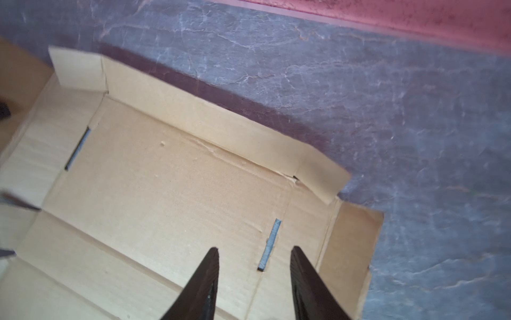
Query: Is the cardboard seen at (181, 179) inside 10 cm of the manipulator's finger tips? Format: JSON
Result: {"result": false}
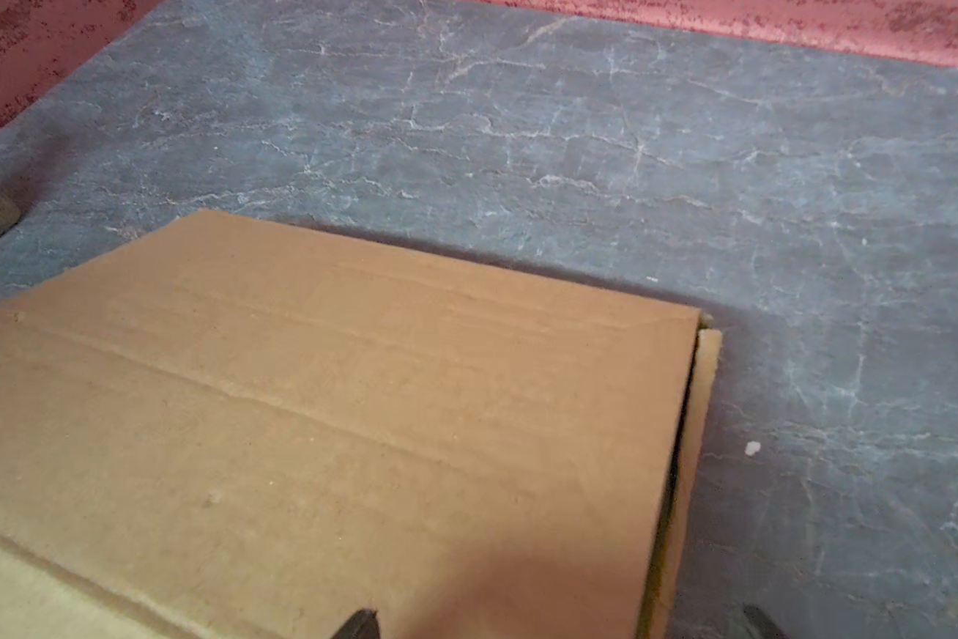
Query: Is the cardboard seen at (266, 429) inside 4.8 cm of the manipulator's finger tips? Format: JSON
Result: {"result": false}
